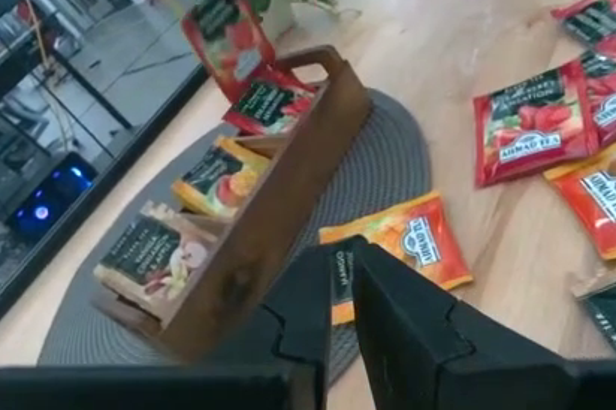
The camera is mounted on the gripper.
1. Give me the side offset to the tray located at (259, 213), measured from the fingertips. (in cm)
left: 3.1
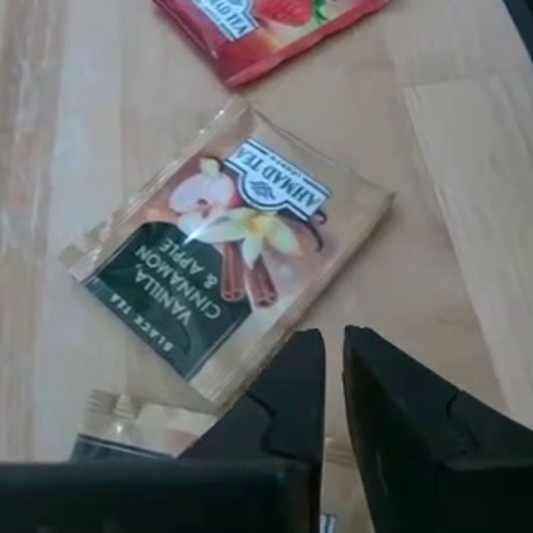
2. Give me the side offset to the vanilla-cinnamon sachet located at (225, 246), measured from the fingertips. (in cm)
left: 2.4
